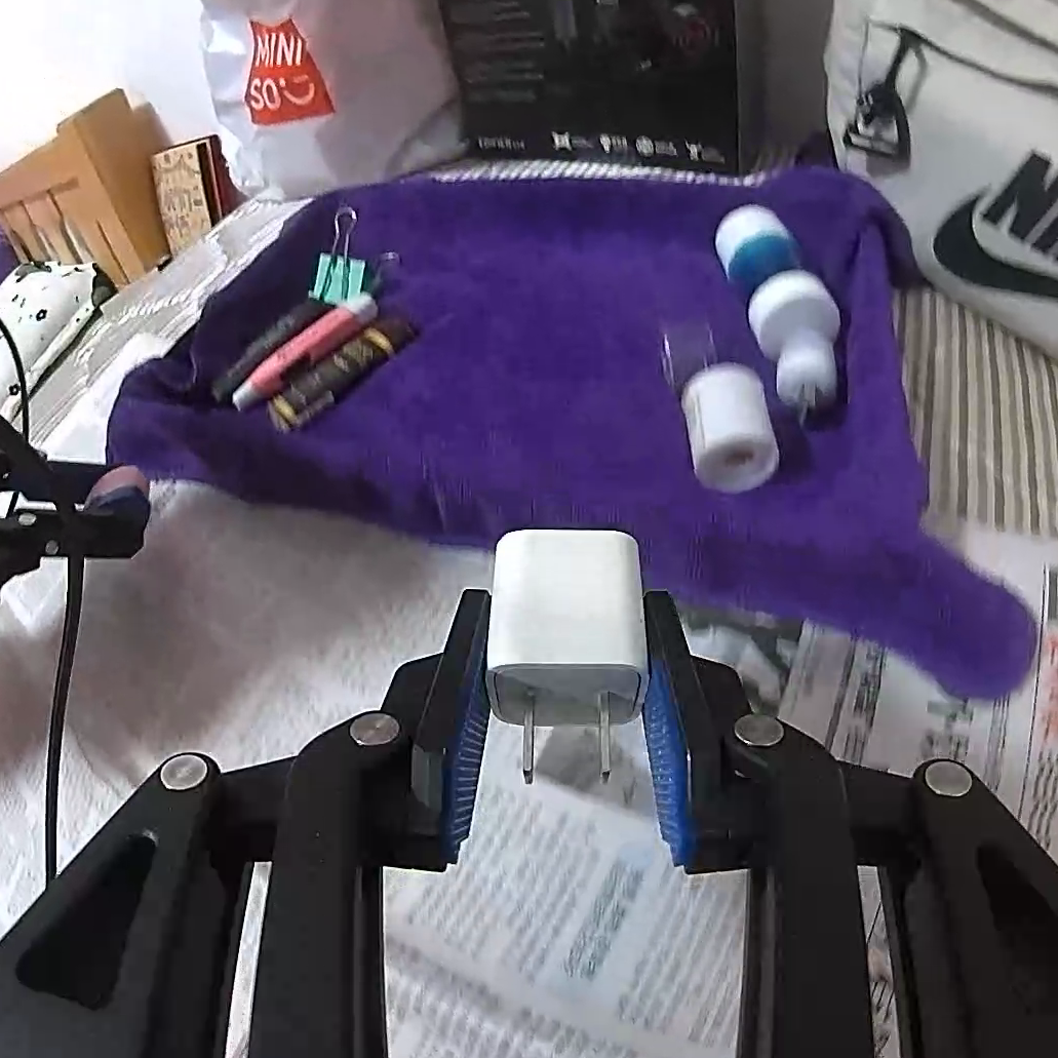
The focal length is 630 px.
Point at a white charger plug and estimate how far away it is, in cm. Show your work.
Pixel: (567, 660)
Opposite edges: (486, 656), (647, 656)
Apparent span = 647 − 486 = 161 px
True span ≈ 2.6 cm
Depth = focal length × true span ÷ apparent span = 630 × 2.6 ÷ 161 = 10.2 cm
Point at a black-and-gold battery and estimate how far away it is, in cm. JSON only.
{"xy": [386, 337], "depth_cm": 28.6}
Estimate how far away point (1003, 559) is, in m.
0.171
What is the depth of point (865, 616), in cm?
16.3
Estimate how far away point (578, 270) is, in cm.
31.5
